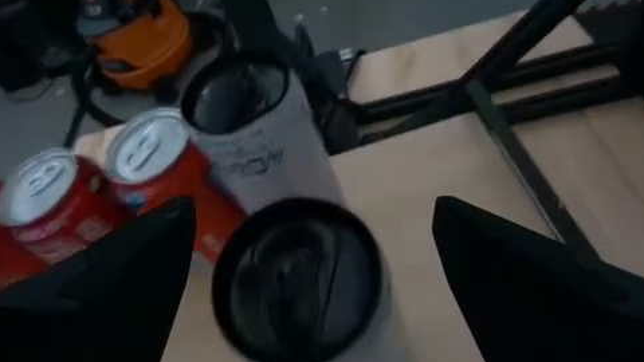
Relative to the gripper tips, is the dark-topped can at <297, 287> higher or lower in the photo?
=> Lower
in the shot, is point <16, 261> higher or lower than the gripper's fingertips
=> Lower
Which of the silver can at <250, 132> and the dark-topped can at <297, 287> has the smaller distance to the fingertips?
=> The dark-topped can
